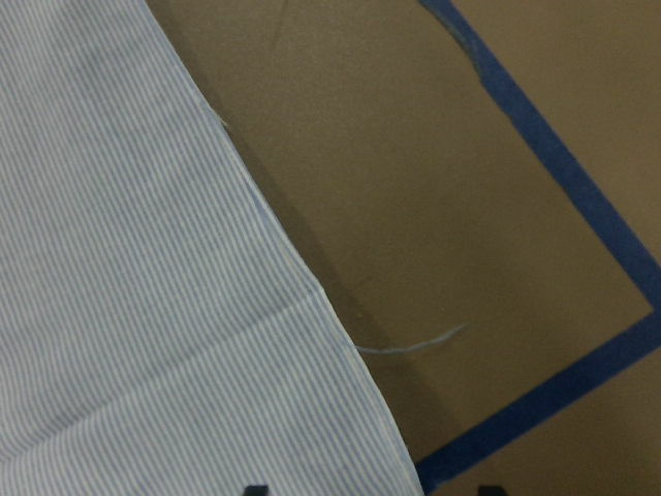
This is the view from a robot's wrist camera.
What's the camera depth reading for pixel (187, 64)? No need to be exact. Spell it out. nineteen centimetres
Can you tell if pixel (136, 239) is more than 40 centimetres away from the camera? no
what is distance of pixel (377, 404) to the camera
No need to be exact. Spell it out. sixteen centimetres
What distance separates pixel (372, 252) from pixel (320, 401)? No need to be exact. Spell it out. five centimetres
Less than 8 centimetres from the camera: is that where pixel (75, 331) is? no
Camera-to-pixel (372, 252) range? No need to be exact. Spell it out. seventeen centimetres
